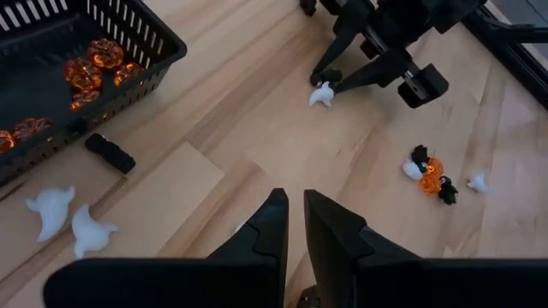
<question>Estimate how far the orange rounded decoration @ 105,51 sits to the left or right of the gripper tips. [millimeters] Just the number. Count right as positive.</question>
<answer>-140</answer>
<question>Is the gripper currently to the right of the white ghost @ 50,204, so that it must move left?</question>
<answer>Yes.</answer>
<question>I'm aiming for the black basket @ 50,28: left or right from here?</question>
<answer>left</answer>
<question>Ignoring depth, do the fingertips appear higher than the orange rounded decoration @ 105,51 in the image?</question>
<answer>No.</answer>
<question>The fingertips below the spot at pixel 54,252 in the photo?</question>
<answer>No.</answer>
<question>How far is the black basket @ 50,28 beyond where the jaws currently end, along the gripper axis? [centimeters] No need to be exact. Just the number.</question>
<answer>13</answer>
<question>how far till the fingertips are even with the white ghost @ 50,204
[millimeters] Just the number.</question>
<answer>49</answer>
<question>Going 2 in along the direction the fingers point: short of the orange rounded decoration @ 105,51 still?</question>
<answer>Yes.</answer>
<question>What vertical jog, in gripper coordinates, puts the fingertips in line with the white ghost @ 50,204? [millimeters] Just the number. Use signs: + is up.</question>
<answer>-29</answer>
